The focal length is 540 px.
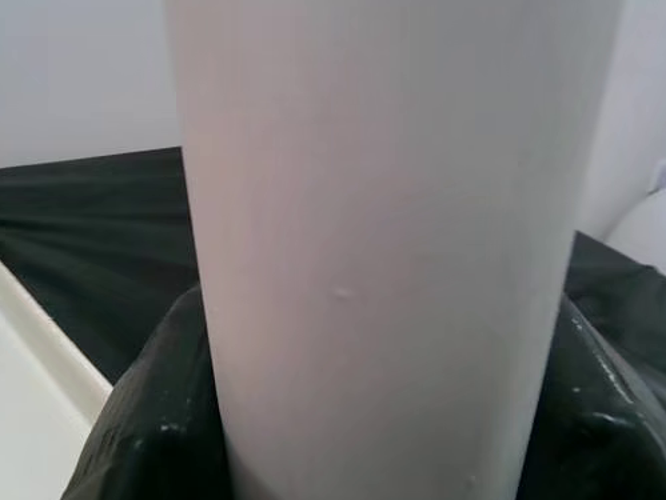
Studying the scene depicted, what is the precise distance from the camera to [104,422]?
0.06 metres

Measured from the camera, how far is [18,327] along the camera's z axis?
0.26 metres

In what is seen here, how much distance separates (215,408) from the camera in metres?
0.06

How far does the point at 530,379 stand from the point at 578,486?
0.01 m

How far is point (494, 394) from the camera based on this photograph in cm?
5.6

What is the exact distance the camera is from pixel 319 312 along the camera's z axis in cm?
5.2

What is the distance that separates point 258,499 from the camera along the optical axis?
0.06 metres

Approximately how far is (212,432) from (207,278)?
0.02 metres

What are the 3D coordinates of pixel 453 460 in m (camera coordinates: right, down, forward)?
(0.012, 0.022, 0.057)

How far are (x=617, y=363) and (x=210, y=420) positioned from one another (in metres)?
0.05

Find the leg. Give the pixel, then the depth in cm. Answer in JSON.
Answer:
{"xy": [385, 228], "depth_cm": 5.1}

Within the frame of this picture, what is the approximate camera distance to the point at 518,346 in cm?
5.6

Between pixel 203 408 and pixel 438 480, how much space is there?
26mm

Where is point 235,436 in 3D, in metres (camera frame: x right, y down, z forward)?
(-0.011, 0.021, 0.060)

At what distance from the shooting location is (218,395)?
0.06m
